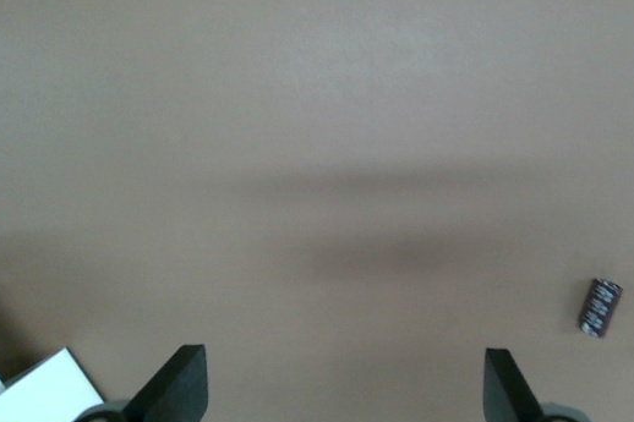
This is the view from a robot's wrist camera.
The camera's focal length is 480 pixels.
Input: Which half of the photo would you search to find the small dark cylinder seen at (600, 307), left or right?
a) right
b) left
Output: a) right
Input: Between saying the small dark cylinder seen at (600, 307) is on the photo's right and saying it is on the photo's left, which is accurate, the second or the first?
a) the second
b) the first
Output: b) the first
